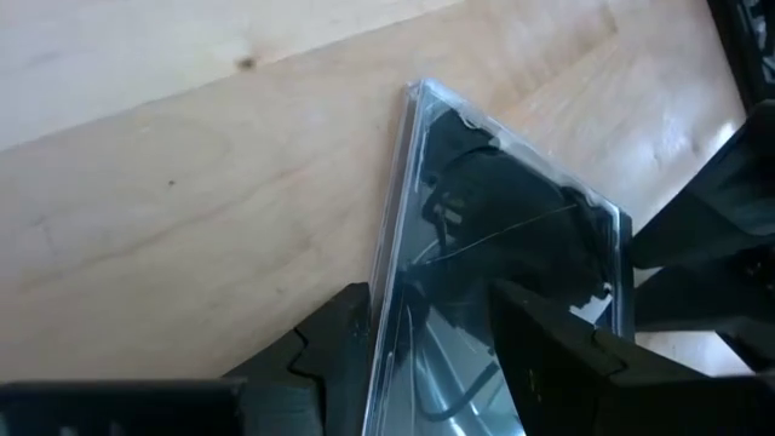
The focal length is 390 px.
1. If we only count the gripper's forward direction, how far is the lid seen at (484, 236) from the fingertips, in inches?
0.9 in from the fingertips.
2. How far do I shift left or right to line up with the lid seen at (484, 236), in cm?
From here, 2.1 cm to the right.
